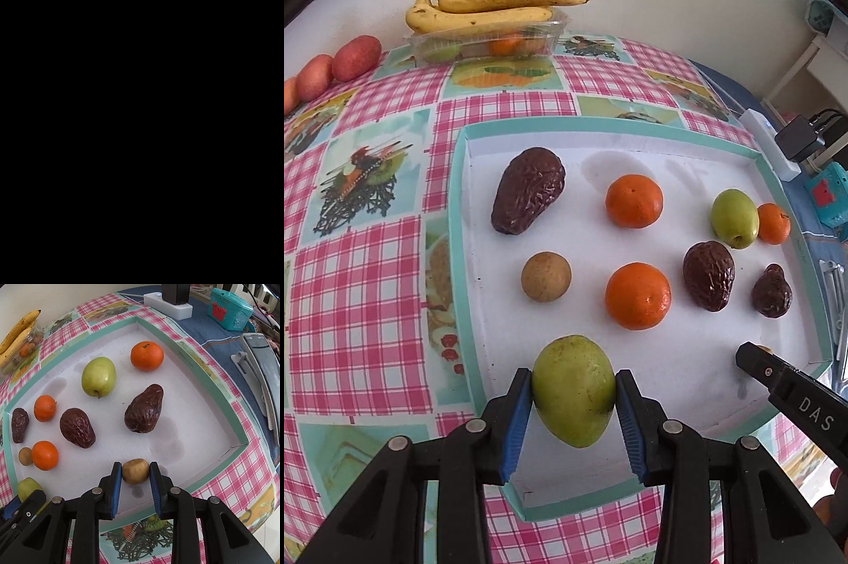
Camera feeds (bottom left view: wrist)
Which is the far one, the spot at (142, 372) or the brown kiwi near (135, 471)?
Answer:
The spot at (142, 372)
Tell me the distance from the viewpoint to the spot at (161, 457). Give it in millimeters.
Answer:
Approximately 129 millimeters
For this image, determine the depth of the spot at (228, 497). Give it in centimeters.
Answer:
Approximately 10.8 centimeters
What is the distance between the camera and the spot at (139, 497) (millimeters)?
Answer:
Approximately 121 millimeters
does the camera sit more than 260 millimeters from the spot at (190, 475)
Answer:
No
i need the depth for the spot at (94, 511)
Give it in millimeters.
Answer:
Approximately 55 millimeters
